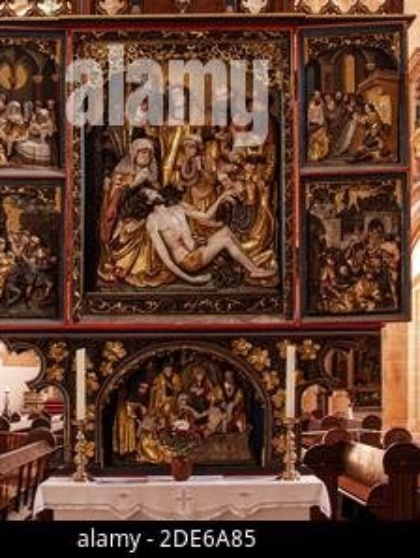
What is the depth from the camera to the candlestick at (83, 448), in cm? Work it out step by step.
Opposite edges: (81, 422), (81, 482)
Physical span across the line of sight ≈ 38.0 cm
Apparent span = 482 − 422 = 60 px
Focal length ≈ 1630 px
Depth = focal length × physical span ÷ apparent span = 1630 × 38.0 ÷ 60 = 1032.3 cm
